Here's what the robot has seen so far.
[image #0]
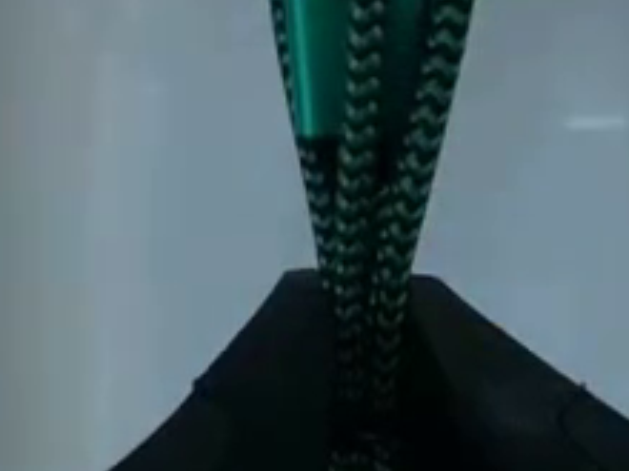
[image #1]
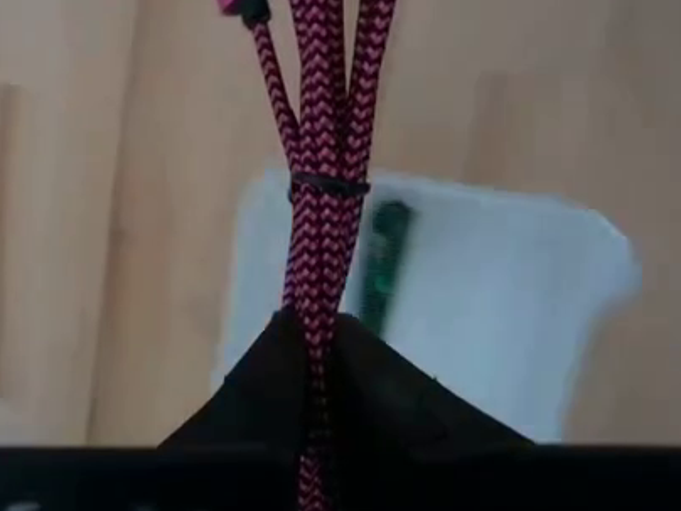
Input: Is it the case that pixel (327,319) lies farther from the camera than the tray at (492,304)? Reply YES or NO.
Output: NO
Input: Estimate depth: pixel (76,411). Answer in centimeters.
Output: ~32.0 cm
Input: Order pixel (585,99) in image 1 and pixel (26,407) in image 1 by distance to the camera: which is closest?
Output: pixel (585,99) in image 1
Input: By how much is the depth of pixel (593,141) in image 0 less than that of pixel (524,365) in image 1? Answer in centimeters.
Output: 9.5 cm
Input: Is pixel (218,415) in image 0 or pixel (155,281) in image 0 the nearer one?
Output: pixel (218,415) in image 0
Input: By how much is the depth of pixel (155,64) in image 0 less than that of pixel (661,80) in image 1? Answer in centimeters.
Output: 6.8 cm
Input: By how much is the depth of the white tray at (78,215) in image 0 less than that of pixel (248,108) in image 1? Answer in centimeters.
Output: 7.6 cm
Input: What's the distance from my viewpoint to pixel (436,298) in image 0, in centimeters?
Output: ~9.9 cm
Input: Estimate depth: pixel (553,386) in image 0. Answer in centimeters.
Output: ~7.8 cm
